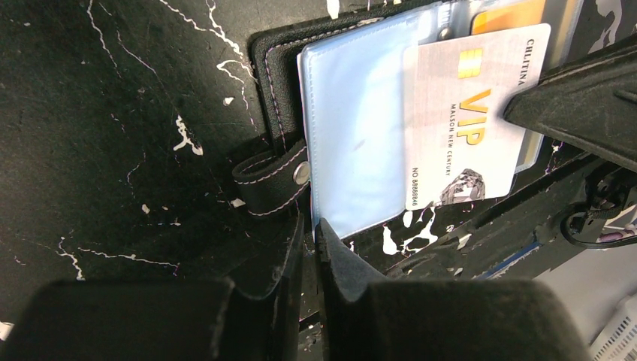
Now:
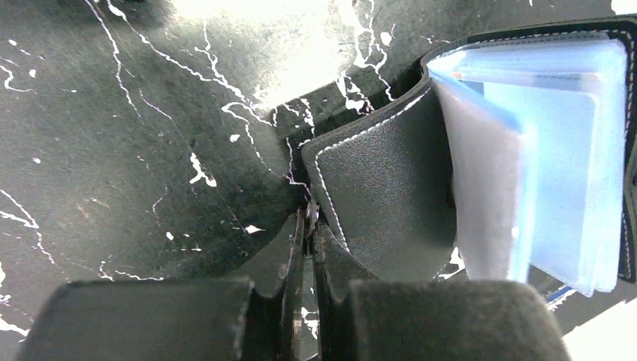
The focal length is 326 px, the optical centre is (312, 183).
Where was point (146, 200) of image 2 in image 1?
[120, 167]
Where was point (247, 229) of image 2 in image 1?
[233, 203]
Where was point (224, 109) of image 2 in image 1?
[219, 67]
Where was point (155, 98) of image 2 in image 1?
[137, 45]
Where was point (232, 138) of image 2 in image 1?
[225, 102]
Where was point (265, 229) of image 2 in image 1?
[252, 202]
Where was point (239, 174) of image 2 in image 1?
[229, 142]
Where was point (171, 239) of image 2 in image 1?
[147, 212]
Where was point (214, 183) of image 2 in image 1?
[201, 152]
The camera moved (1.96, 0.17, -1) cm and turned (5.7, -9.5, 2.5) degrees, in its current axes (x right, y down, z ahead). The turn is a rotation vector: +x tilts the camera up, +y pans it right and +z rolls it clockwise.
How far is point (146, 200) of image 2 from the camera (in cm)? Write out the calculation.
In image 1: (120, 167)
Lens distortion: small
Corrected for the turn = (120, 167) rotated by (-5.7, 9.5, -2.5) degrees = (187, 206)
Disparity in x = 187 − 146 = 41 px
Pixels from centre = 187 − 312 = -125 px
Depth = (focal length × move right − pixels from centre × move ahead) / disparity = (326 × 1.96 − (-125) × (-1)) / 41 = (638.96 − 125) / 41 = 513.96 / 41 = 12.5 cm
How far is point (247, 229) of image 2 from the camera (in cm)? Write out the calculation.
In image 1: (233, 203)
Lens distortion: small
Corrected for the turn = (233, 203) rotated by (-5.7, 9.5, -2.5) degrees = (290, 237)
Disparity in x = 290 − 247 = 43 px
Pixels from centre = 290 − 312 = -22 px
Depth = (focal length × move right − pixels from centre × move ahead) / disparity = (326 × 1.96 − (-22) × (-1)) / 43 = (638.96 − 22) / 43 = 616.96 / 43 = 14.3 cm
